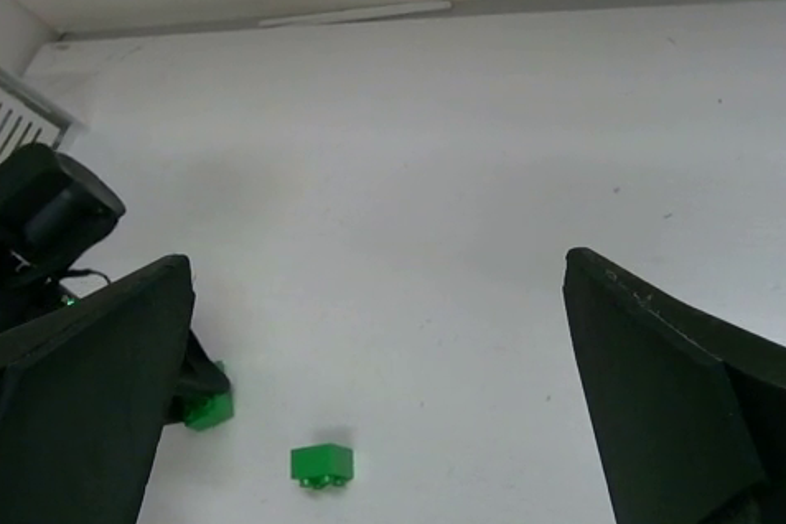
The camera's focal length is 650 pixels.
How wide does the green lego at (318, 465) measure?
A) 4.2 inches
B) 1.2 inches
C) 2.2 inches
B
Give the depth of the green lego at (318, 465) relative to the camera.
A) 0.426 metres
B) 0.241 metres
A
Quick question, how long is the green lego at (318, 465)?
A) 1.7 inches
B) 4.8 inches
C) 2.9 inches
A
